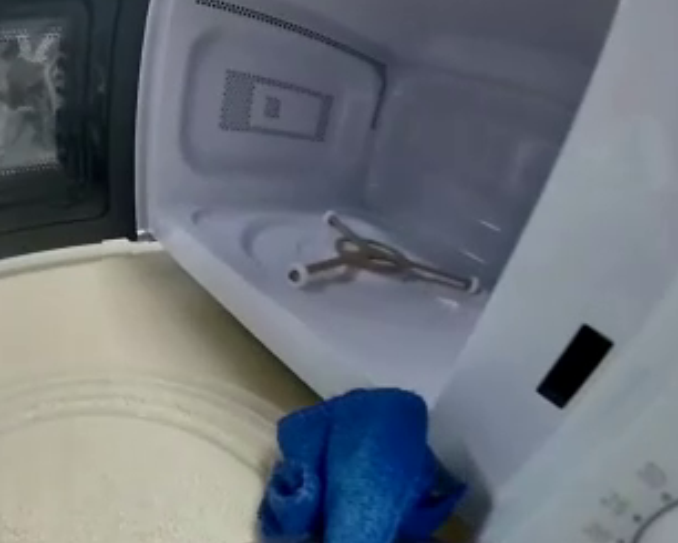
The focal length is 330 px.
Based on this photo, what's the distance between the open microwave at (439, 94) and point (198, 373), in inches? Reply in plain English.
Around 14.6 inches.
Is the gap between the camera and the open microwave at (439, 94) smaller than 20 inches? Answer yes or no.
yes
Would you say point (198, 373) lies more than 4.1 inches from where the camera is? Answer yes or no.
yes
